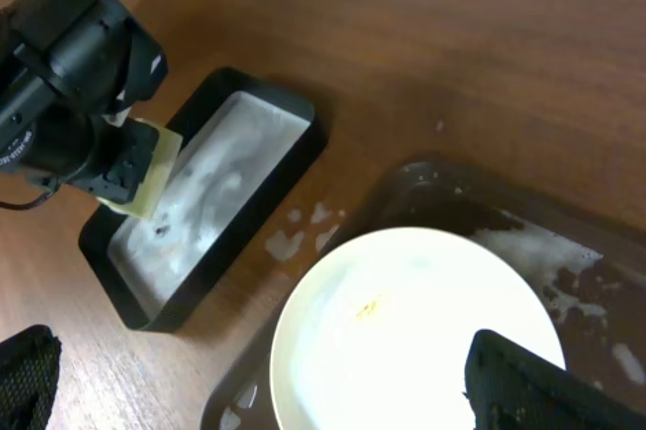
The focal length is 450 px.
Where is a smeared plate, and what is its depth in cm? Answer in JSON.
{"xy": [391, 305], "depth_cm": 32.6}
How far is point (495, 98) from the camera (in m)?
0.370
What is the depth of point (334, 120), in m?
0.453
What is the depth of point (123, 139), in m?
0.354
